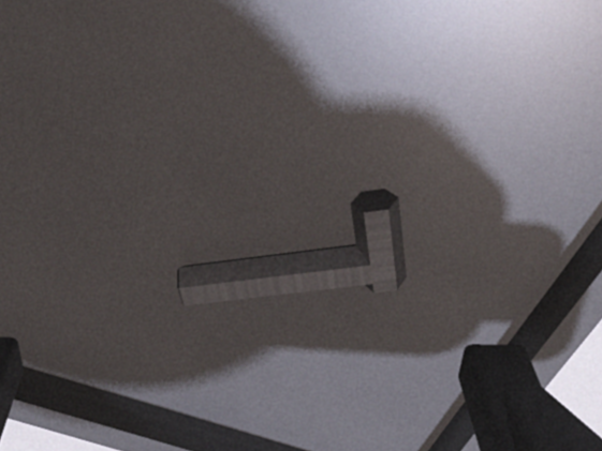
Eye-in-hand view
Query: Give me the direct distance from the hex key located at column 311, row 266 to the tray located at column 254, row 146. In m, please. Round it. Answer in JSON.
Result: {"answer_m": 0.02}
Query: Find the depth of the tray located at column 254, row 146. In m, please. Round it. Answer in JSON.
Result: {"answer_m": 0.12}
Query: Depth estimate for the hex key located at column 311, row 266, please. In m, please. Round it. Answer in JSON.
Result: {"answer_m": 0.13}
